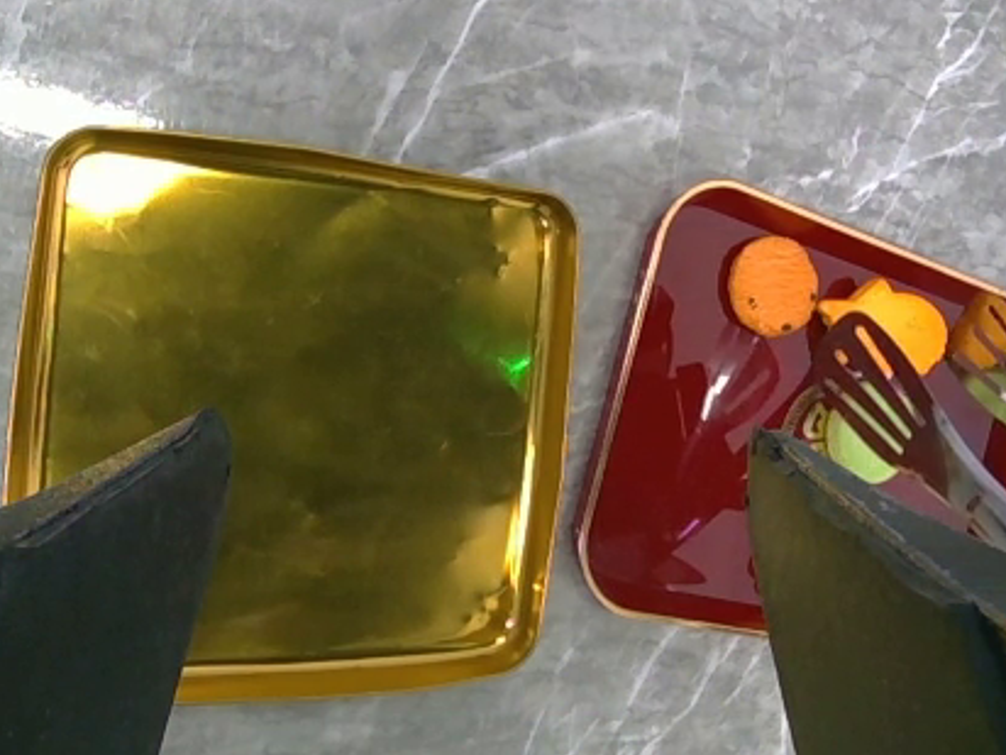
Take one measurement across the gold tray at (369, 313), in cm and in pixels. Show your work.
Actual size ≈ 18.3 cm
Opposite edges: (12, 399), (563, 457)
Size in the image = √((563 - 12)² + (457 - 399)²) = 554 px
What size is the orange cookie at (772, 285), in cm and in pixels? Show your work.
Actual size ≈ 3.9 cm
Opposite edges: (772, 238), (772, 335)
Size in the image = 335 - 238 = 97 px
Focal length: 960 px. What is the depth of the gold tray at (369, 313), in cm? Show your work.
Depth = focal length · actual size / size in the image = 960 · 18.3 / 554 = 31.7 cm
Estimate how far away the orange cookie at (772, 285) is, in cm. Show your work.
Depth = focal length · actual size / size in the image = 960 · 3.9 / 97 = 38.6 cm
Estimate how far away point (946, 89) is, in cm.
42.9
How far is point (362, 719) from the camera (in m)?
0.336
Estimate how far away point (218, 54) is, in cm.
30.4
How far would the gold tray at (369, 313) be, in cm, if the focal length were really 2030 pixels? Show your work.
Depth = focal length · actual size / size in the image = 2030 · 18.3 / 554 = 67.1 cm
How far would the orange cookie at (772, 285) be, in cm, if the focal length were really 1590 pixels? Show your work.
Depth = focal length · actual size / size in the image = 1590 · 3.9 / 97 = 63.9 cm
